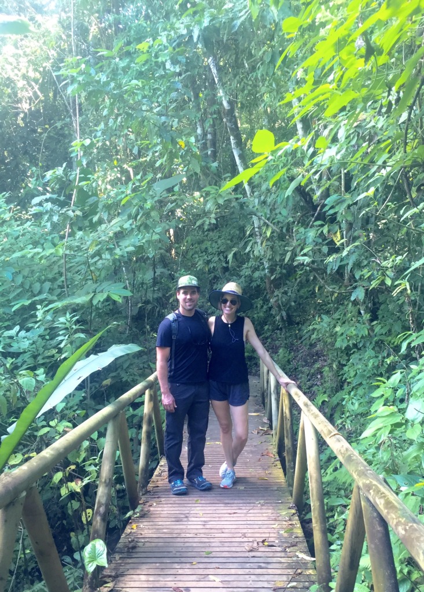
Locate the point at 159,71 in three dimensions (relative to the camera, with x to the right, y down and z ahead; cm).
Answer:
(-80, -343, 671)

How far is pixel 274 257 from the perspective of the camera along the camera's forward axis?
27.4ft

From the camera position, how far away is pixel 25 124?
12.4m

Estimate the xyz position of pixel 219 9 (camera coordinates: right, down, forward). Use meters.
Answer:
(0.12, -4.50, 6.88)

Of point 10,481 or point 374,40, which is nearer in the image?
point 10,481

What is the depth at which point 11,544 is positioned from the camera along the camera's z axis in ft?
5.36

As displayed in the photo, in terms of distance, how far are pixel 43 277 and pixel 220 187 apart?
3.67 metres

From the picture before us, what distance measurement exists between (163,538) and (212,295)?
1904mm

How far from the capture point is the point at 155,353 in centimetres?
770

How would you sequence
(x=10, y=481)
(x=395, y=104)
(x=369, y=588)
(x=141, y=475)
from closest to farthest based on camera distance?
1. (x=10, y=481)
2. (x=369, y=588)
3. (x=395, y=104)
4. (x=141, y=475)

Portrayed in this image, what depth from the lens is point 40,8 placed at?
11.9 meters

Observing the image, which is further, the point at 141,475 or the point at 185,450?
the point at 185,450

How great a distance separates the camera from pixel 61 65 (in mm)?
5980

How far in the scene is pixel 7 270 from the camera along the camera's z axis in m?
5.57

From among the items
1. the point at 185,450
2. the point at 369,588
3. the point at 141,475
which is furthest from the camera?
the point at 185,450

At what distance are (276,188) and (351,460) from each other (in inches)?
197

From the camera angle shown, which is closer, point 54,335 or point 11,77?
point 54,335

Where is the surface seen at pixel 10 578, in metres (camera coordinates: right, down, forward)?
(-1.80, 2.53, 3.93)

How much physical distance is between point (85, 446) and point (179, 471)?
869 millimetres

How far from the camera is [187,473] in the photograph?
4.07 m

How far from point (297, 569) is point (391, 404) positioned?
1.41 meters

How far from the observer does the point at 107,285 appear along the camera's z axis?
541 centimetres

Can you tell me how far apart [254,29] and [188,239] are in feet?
14.9
